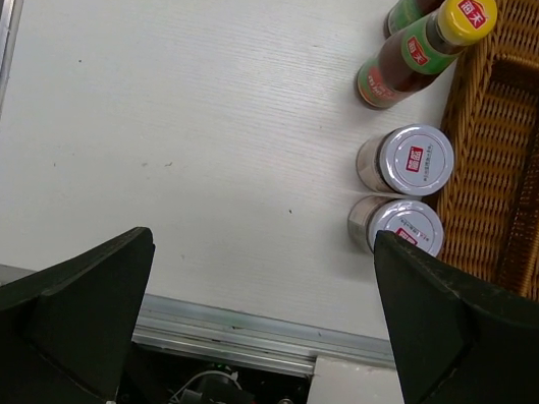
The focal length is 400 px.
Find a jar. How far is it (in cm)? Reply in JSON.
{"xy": [409, 162], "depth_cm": 33.3}
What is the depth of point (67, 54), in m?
0.408
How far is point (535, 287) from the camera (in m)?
0.433
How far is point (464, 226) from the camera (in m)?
0.428
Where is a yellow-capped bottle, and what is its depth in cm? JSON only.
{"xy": [420, 50], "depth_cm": 27.8}
